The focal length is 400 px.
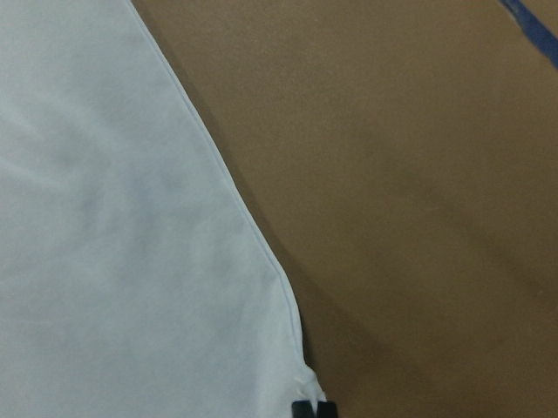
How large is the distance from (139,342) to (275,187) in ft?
0.33

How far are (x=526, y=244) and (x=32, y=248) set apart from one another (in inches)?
9.44

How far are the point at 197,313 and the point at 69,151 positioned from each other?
0.12 m

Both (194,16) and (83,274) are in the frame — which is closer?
(83,274)

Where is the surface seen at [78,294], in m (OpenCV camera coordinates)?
(-0.101, 0.044, 0.202)

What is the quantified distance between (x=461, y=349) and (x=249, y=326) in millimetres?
92

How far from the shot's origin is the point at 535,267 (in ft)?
0.57

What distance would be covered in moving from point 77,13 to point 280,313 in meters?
0.21

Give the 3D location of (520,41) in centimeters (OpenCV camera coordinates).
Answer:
(11.6, -8.0, 19.3)

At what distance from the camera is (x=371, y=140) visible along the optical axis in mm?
196

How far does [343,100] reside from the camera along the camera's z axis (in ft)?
0.66

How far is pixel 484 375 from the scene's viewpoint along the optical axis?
0.17 meters

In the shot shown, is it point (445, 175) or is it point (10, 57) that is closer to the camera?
point (445, 175)

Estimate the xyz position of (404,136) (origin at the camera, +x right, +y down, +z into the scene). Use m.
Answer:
(0.060, -0.034, 0.193)

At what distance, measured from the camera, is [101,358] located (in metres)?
0.19

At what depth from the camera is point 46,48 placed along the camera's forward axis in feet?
0.78

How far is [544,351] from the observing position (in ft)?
0.54

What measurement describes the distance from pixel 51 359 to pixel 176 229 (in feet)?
0.29

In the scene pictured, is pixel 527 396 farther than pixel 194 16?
No

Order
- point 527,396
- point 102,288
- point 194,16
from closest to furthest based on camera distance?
1. point 527,396
2. point 102,288
3. point 194,16

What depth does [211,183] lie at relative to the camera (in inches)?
8.01

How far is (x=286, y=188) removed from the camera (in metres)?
0.20

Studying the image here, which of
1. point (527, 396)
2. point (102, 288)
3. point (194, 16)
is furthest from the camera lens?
point (194, 16)
